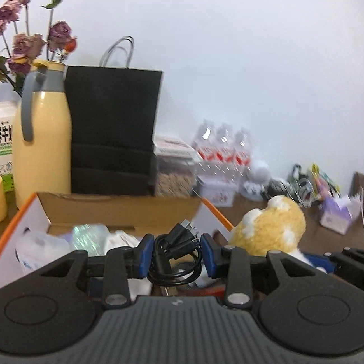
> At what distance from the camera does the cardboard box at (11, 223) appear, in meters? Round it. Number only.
0.20
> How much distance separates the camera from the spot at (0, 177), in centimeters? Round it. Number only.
31
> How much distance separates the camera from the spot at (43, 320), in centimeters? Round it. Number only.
4
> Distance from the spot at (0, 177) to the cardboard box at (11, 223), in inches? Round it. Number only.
8
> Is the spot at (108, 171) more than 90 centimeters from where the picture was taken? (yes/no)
no
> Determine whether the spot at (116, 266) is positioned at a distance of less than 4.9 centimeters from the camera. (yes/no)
no
